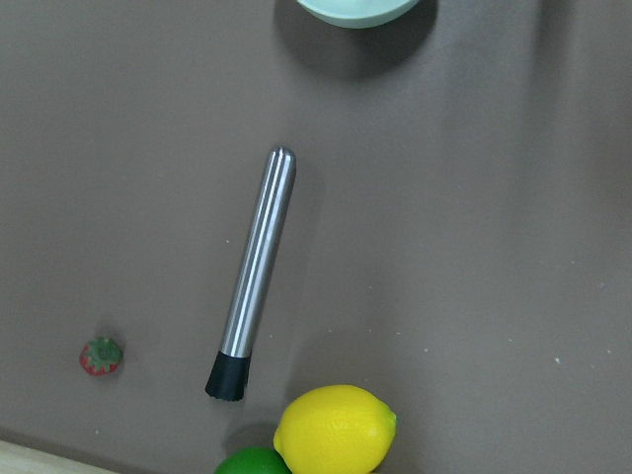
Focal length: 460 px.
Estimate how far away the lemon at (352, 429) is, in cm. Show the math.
Actual span ≈ 8.5 cm
Edge pixels: (277, 429), (395, 429)
Apparent span = 395 - 277 = 118 px
Depth = focal length · actual span / apparent span = 460 · 8.5 / 118 = 33.1 cm
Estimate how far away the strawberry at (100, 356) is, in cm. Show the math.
Actual span ≈ 3.3 cm
Edge pixels: (88, 342), (113, 371)
Apparent span = √((113 - 88)² + (371 - 342)²) = 38 px
Depth = focal length · actual span / apparent span = 460 · 3.3 / 38 = 39.9 cm
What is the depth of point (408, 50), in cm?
36.9
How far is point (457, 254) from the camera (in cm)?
35.9
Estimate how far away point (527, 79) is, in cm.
35.3
